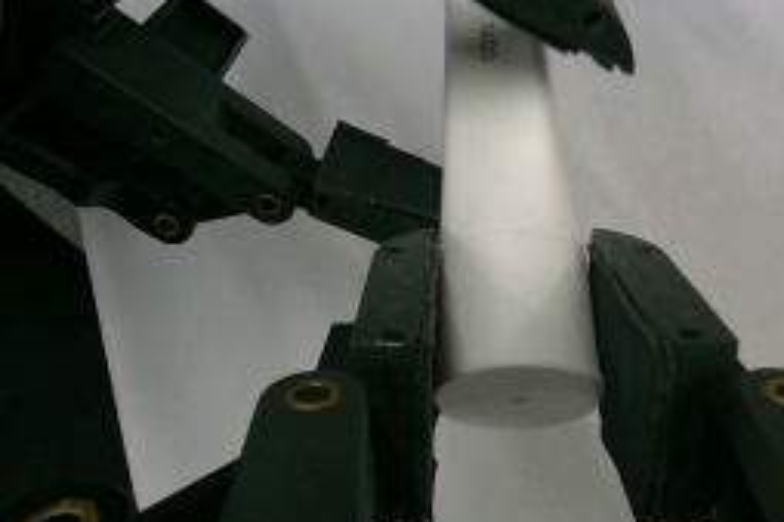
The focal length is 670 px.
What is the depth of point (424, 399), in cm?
7.0
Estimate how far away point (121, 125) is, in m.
0.12
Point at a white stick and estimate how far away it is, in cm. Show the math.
Pixel: (504, 180)
Opposite edges: (444, 209), (573, 212)
Size in the image = sqrt((573 - 444)**2 + (212 - 209)**2) = 129 px
Physical size ~ 1.7 cm
Distance from the camera = focal length * physical size / size in the image = 670 * 1.7 / 129 = 8.8 cm
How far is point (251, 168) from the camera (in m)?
0.13
